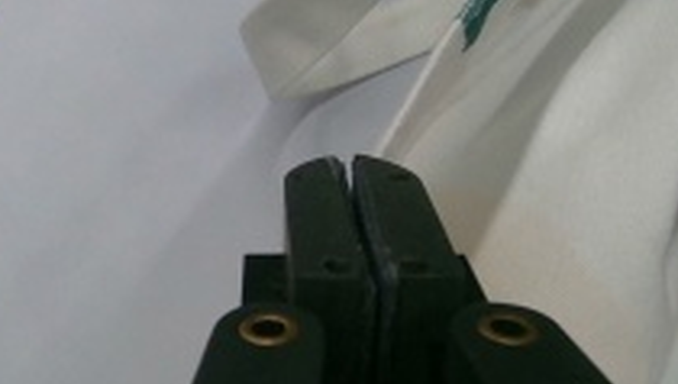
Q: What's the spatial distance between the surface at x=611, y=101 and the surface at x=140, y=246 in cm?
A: 15
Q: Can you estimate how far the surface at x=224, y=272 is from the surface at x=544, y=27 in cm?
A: 12
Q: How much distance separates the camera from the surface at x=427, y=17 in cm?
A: 25
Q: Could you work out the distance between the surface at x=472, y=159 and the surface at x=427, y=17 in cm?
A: 8
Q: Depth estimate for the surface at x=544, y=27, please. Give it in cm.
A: 19
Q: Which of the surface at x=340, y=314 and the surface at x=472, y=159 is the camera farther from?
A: surface at x=472, y=159
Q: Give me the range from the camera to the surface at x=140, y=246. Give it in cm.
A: 23
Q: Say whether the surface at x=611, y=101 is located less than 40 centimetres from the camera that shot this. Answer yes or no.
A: yes
